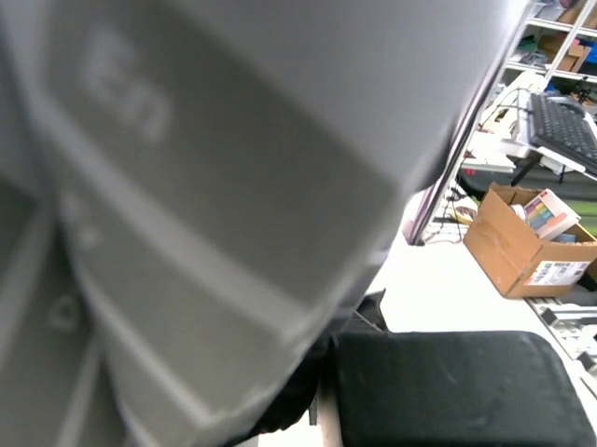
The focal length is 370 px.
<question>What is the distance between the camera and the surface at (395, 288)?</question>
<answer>Approximately 0.80 m.</answer>
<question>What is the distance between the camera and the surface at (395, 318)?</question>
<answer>Approximately 0.73 m.</answer>
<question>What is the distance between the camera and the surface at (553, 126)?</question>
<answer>Approximately 0.67 m.</answer>
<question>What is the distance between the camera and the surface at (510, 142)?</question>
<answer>Approximately 0.80 m.</answer>
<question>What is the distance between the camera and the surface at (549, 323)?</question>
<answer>Approximately 0.80 m.</answer>
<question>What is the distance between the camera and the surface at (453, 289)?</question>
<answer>Approximately 0.83 m.</answer>
